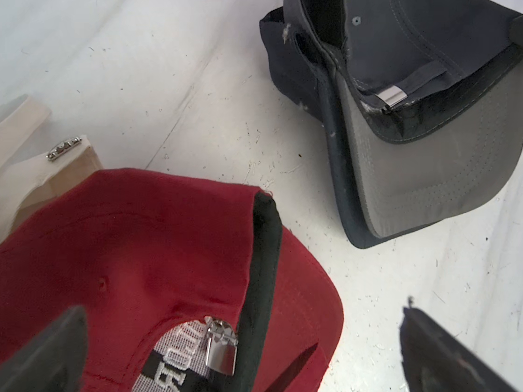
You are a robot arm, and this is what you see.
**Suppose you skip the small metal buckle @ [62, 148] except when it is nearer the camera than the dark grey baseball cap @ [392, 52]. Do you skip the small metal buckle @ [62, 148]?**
No.

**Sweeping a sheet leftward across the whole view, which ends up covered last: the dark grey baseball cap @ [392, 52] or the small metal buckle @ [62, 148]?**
The small metal buckle.

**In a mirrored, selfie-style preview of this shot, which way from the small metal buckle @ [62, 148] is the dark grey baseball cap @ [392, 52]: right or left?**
Left.

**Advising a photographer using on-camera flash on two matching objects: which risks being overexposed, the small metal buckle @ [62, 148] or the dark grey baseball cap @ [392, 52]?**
The small metal buckle.

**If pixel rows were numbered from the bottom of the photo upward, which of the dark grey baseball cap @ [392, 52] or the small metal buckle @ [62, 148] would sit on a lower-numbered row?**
The small metal buckle.

